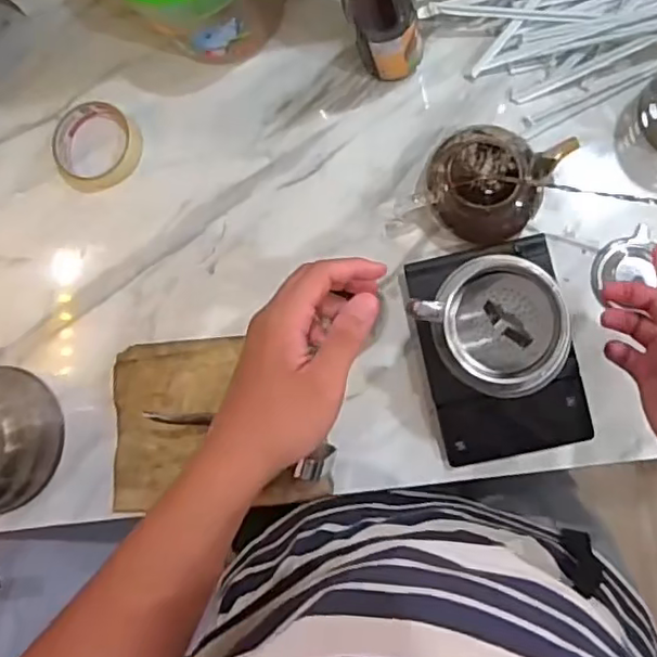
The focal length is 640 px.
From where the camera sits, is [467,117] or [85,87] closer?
[467,117]

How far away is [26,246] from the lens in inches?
27.39

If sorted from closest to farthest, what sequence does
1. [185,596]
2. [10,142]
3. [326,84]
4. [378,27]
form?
[185,596] < [378,27] < [326,84] < [10,142]

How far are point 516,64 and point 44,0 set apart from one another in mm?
498

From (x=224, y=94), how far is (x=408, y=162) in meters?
0.203

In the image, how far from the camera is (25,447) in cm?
63.3

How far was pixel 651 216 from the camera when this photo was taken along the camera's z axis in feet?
1.848

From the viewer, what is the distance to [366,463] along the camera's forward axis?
2.016ft

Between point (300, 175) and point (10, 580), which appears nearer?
point (300, 175)

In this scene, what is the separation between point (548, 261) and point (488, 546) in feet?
0.790

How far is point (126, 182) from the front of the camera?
0.669m

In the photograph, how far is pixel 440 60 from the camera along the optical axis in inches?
23.50

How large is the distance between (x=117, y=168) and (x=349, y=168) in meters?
0.240

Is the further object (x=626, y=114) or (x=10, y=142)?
(x=10, y=142)

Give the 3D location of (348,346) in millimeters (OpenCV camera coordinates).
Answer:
(13, 9, 387)

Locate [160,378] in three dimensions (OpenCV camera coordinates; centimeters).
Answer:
(-15.6, 4.3, 64.5)

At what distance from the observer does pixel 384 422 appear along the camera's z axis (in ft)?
2.007

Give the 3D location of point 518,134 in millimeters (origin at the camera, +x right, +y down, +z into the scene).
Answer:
(182, -185, 579)

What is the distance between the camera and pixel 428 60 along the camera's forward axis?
1.975ft

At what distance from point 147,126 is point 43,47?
6.34 inches

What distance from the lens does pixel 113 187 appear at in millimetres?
672

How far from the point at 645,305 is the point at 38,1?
2.195 ft

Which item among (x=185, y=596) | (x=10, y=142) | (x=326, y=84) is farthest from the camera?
(x=10, y=142)
